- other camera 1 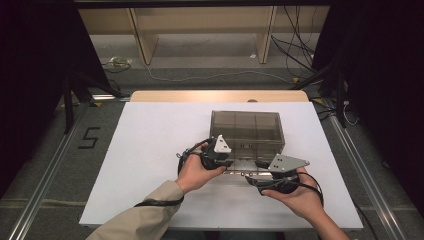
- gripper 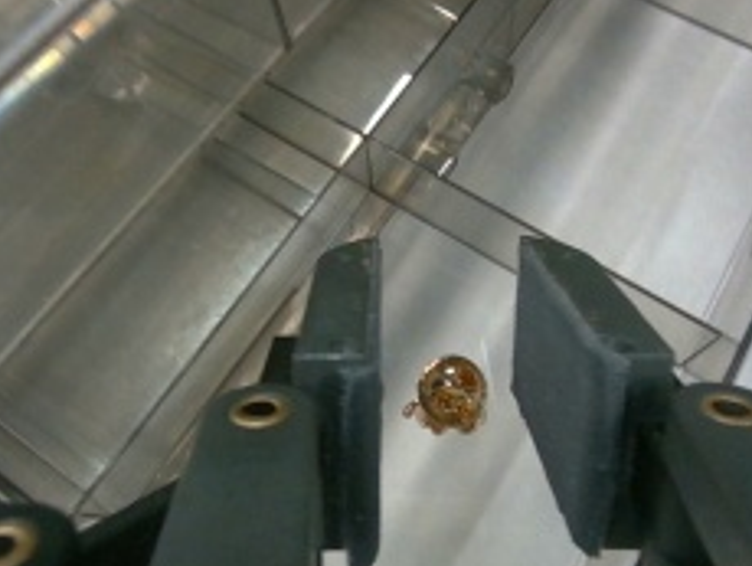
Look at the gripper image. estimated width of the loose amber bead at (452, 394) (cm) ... 1.1
